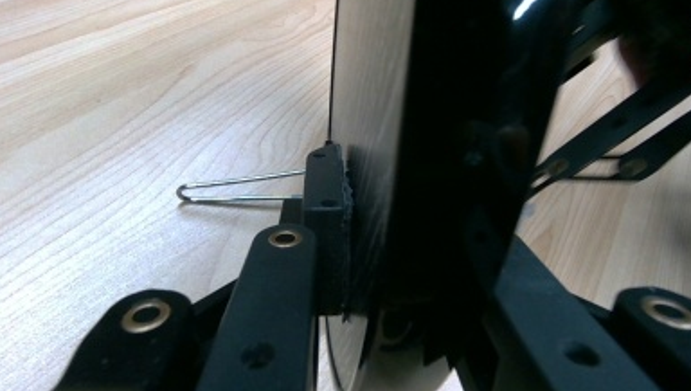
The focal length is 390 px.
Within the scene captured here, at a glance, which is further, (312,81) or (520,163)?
(312,81)

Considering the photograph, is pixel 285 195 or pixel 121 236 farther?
pixel 285 195

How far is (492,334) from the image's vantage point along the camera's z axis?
0.064 metres

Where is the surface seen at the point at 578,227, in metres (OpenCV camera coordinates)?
(0.150, 0.021, 0.255)

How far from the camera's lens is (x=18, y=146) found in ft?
0.593

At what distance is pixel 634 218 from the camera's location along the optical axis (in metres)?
0.276

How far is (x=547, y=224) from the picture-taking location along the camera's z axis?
0.250m

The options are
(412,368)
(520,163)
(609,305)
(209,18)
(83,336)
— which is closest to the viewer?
(520,163)

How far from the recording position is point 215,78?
9.37 inches

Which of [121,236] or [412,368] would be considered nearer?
[412,368]

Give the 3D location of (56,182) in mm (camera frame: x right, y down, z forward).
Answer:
(-134, -6, 177)

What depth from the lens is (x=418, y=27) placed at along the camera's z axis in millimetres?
43

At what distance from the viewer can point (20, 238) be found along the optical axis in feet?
0.527

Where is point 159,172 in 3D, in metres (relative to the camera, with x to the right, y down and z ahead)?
(-0.094, -0.012, 0.194)

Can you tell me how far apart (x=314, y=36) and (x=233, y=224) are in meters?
0.166

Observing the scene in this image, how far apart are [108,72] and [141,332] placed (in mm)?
213

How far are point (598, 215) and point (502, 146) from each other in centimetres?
26.4

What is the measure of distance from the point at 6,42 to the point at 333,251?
243 mm

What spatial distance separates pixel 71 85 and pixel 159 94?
4.5cm

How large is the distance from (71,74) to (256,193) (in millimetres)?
124

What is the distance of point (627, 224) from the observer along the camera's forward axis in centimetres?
27.1

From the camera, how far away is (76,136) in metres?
0.192

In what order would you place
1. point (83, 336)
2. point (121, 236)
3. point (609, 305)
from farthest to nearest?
1. point (609, 305)
2. point (121, 236)
3. point (83, 336)
